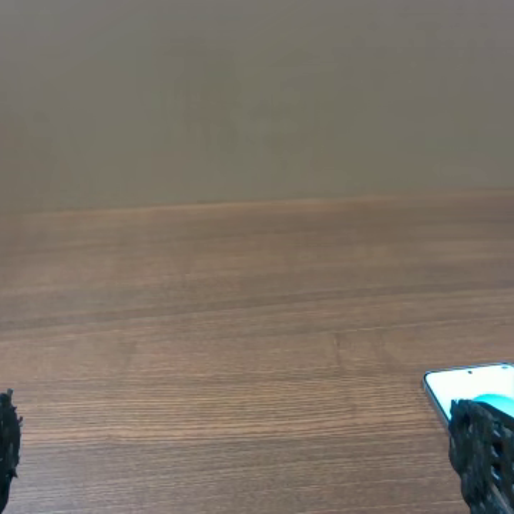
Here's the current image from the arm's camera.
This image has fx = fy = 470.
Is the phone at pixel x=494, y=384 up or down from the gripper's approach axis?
down
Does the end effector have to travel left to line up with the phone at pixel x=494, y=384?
no
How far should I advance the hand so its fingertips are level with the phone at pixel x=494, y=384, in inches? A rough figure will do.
7 inches
